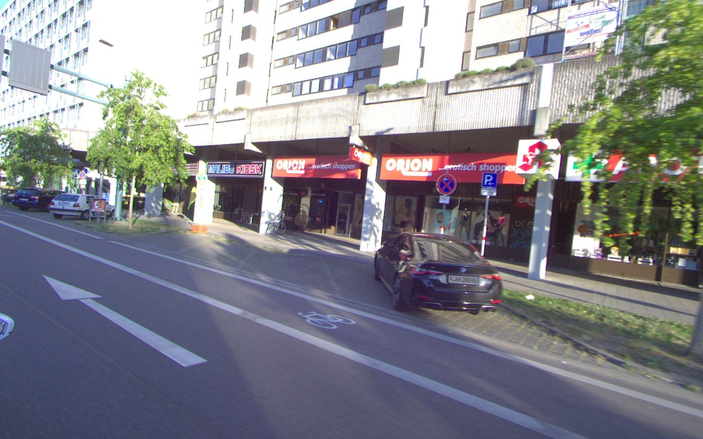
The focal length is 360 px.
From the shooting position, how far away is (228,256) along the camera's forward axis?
12.2 metres

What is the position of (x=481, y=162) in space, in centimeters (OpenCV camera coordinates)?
(489, -245, 1372)

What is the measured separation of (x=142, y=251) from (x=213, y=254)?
2.17 metres

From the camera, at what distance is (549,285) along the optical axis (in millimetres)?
11606

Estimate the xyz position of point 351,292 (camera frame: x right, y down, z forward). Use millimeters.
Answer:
(-40, 1393, 8241)

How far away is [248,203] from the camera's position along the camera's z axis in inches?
1210

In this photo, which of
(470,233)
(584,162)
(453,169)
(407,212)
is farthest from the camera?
(407,212)

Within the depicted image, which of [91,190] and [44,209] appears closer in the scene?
[44,209]

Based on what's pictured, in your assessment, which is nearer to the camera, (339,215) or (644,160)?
(644,160)

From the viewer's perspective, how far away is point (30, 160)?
25982 millimetres

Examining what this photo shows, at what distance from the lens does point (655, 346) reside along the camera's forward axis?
602 cm

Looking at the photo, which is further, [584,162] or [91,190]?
[91,190]

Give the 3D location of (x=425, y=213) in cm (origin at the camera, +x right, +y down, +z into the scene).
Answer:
(425, -92, 2118)

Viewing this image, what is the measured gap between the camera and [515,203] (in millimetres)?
18093

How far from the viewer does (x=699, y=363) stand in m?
5.48

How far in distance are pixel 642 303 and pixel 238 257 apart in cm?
1210

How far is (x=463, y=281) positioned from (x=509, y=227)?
47.4 ft

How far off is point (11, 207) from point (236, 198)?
16.5 meters

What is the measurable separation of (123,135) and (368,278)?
14105 mm

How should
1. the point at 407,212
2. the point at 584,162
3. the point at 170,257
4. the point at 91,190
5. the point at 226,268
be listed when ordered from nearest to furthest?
the point at 584,162 < the point at 226,268 < the point at 170,257 < the point at 407,212 < the point at 91,190

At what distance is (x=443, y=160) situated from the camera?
14.6 m

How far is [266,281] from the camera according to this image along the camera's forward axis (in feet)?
28.8

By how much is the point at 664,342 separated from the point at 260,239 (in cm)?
1582
